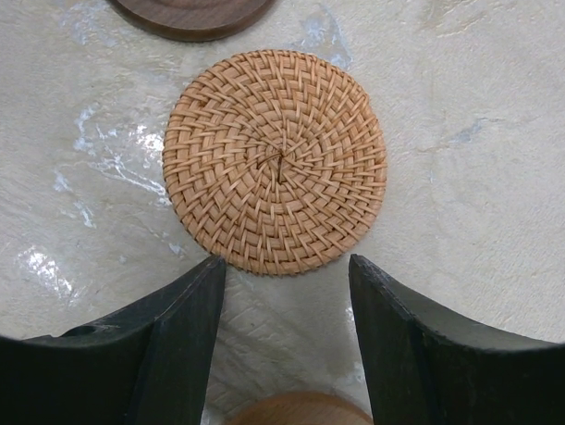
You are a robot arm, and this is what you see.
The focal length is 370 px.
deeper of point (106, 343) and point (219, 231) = point (219, 231)
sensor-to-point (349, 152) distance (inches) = 6.3
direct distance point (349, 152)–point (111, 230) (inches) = 4.2
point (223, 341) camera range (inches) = 5.9
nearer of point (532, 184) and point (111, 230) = point (111, 230)
